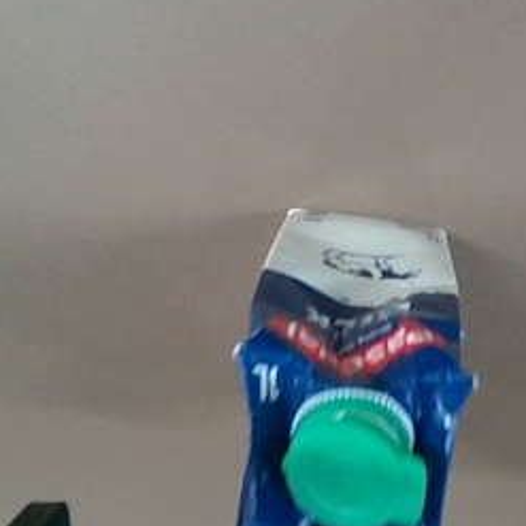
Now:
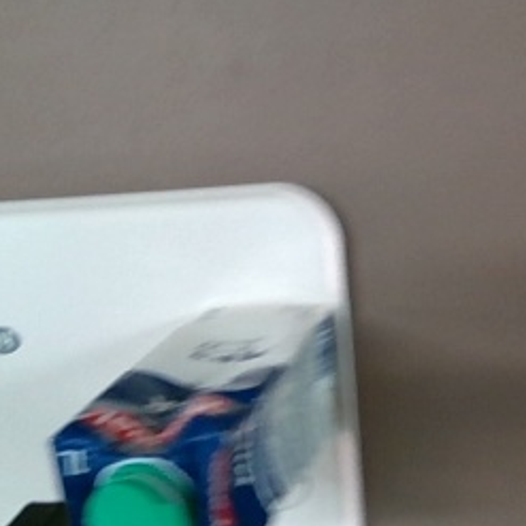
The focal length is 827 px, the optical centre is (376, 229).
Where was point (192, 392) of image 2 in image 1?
moved
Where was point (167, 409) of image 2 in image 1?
moved
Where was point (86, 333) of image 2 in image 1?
out of view
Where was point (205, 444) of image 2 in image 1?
moved
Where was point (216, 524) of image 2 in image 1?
moved
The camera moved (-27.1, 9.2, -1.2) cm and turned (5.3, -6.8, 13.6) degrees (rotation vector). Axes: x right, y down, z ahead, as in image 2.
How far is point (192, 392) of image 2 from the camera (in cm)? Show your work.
In image 1: it moved, so can't triangulate
Depth by eye ≈ 31.8 cm
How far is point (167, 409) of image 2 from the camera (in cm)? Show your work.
In image 1: it moved, so can't triangulate
Depth by eye ≈ 30.0 cm
